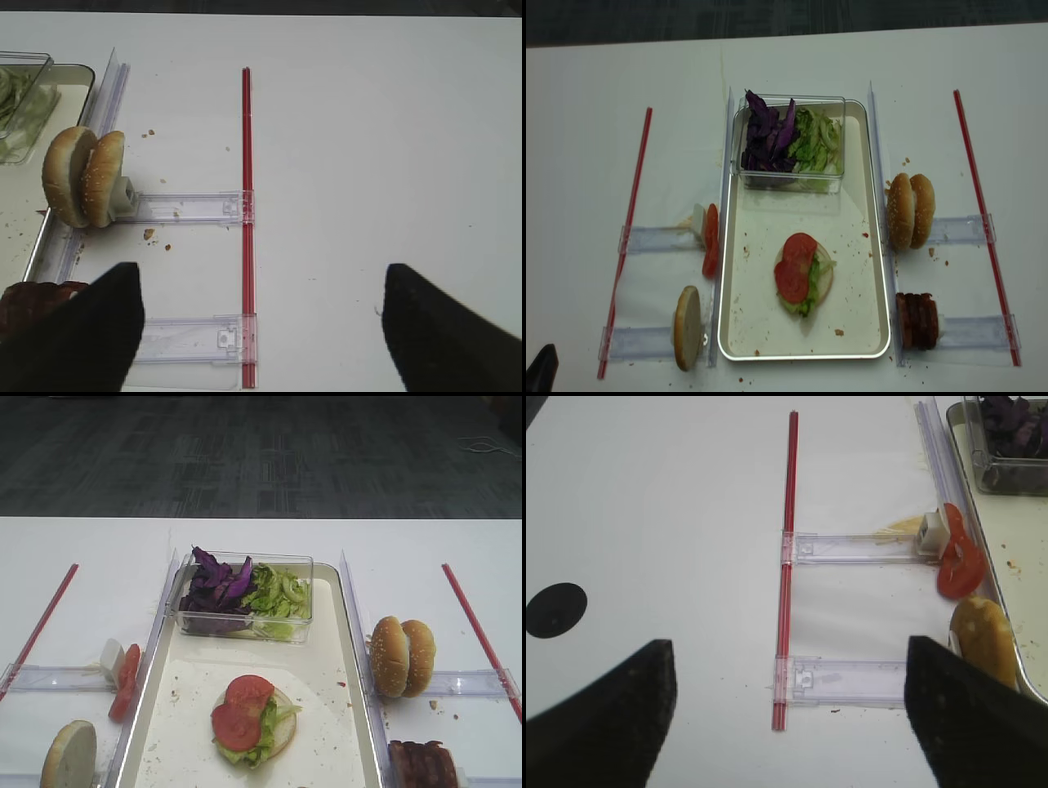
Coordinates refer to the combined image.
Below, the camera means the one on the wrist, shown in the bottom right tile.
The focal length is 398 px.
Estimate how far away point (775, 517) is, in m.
0.437
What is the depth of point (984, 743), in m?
0.077
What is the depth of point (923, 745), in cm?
10.8
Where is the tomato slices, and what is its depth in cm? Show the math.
Location: (958, 559)
Endpoints: (944, 551), (981, 554)
Size in the image = sqrt((981 - 944)^2 + (554 - 551)^2) = 37 px
Real size: about 3.2 cm
Depth = focal length * real size / size in the image = 398 * 3.2 / 37 = 34.4 cm
